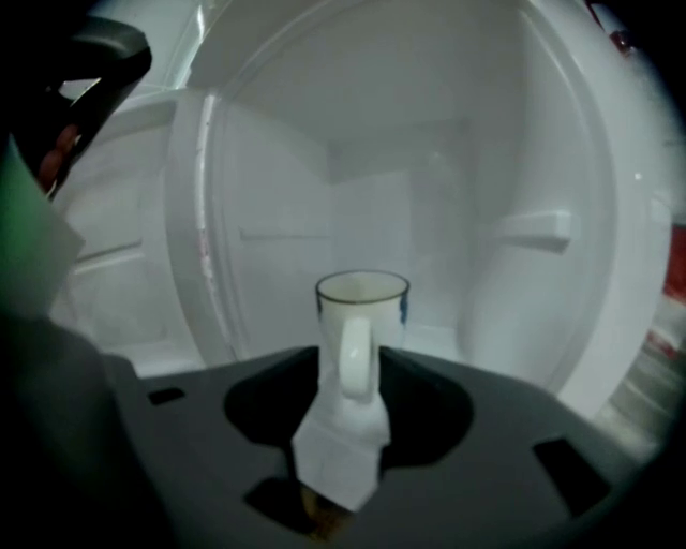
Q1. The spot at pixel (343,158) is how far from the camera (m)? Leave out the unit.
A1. 0.214

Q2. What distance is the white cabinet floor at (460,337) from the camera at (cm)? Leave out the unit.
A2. 18.8

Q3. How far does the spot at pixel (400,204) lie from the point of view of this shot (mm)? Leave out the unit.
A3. 194

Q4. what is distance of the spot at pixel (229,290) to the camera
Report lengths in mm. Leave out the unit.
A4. 144

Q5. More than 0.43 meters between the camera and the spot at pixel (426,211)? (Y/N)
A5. N

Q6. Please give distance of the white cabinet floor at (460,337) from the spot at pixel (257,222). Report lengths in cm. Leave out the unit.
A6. 29.4

